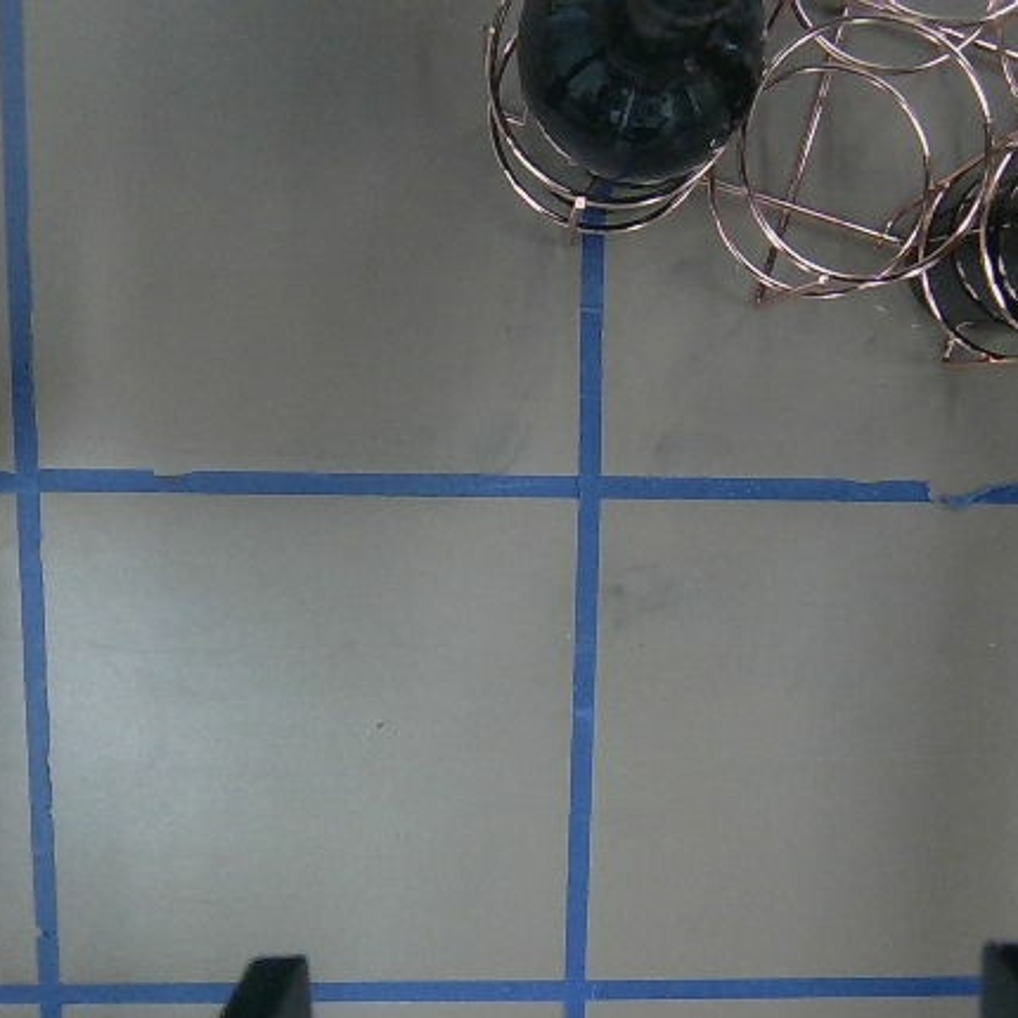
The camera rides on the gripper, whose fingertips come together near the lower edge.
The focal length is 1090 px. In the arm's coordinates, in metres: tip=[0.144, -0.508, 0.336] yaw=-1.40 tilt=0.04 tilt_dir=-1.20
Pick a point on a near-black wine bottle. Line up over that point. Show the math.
Near-black wine bottle: pixel (638, 88)
Going straight down, the gripper lands at: (557, 635)
Error right in the image ≈ 0.017 m
Error up in the image ≈ 0.176 m
Image right, in the arm's axes = (cos(yaw), sin(yaw)) = (cos(-1.40), sin(-1.40)) = (0.170, -0.985)
Image up, in the arm's axes = (-sin(yaw), cos(yaw)) = (0.985, 0.170)
Move = error right * image right + error up * image up = 0.017 * (0.170, -0.985) + 0.176 * (0.985, 0.170) = (0.176, 0.013) m
Goal = tip + move = (0.144, -0.508) + (0.176, 0.013) = (0.320, -0.495) m
Length of the move = sqrt(0.176^2 + 0.013^2) = 0.176 m
Lined up already (within 0.02 m)? 0.176 >= 0.02, so no
